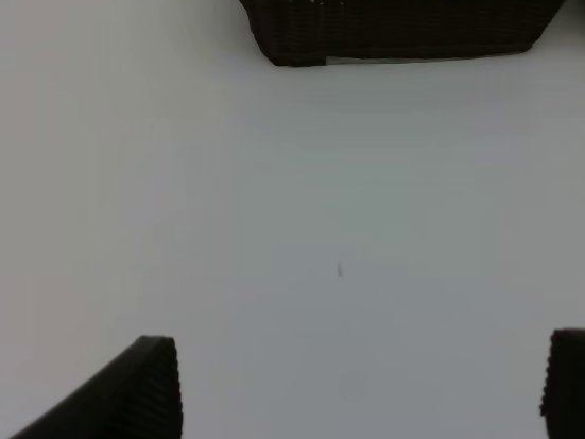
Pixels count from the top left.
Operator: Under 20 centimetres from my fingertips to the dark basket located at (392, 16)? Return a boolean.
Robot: false
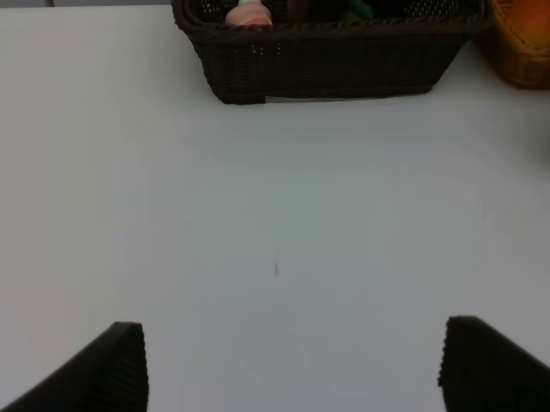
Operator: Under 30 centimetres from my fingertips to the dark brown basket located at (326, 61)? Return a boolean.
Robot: false
